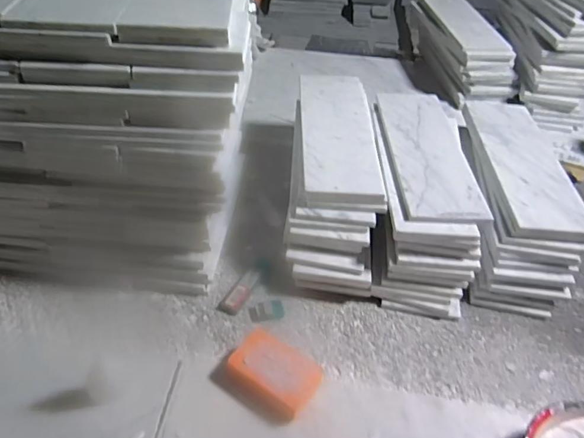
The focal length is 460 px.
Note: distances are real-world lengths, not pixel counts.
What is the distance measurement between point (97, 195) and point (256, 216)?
0.25m

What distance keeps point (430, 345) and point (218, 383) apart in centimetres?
26.7

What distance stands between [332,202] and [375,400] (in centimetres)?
23.9

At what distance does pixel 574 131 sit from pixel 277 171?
0.62 metres

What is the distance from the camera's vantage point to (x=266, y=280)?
63.8 centimetres

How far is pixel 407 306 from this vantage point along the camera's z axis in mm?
618

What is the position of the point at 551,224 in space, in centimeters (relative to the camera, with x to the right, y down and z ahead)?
(32.6, 0.6, 60.0)

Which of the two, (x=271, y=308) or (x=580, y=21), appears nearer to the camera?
(x=271, y=308)

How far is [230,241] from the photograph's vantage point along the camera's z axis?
673mm

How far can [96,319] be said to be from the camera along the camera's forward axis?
58.5 centimetres

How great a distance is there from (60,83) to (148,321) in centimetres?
30.0

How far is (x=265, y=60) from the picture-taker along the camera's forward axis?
109.0 centimetres

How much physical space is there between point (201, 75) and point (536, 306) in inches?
20.43

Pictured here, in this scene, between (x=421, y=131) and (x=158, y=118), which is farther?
(x=421, y=131)

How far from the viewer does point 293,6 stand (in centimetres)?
191.4

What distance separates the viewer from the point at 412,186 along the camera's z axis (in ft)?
2.01

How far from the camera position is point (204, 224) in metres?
0.57

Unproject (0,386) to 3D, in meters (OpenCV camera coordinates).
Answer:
(-0.325, 0.186, 0.503)

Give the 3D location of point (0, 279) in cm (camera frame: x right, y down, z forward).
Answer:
(-39.4, 8.2, 61.4)

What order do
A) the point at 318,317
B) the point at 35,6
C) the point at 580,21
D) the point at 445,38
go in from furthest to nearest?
the point at 445,38, the point at 580,21, the point at 318,317, the point at 35,6

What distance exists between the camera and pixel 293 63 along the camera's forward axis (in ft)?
3.62

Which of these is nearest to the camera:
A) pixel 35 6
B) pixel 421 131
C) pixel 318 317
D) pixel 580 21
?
pixel 35 6

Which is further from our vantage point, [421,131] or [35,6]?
[421,131]
